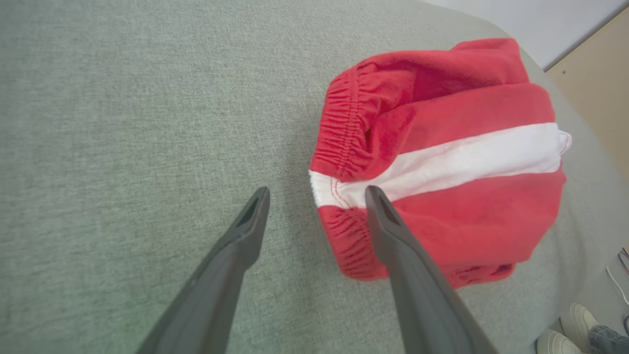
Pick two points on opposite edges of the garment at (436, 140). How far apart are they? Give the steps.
Physical span ≈ 12.8 cm
Edge pixels: (424, 51), (458, 288)
Span in the image = √((458 - 424)² + (288 - 51)²) = 239 px
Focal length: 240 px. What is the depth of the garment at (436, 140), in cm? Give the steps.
Depth = focal length × physical span / span in the image = 240 × 12.8 / 239 = 12.9 cm
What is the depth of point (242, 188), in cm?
12.9
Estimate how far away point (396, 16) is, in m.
0.294
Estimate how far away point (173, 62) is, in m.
0.144
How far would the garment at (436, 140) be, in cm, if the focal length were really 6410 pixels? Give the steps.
Depth = focal length × physical span / span in the image = 6410 × 12.8 / 239 = 343.3 cm
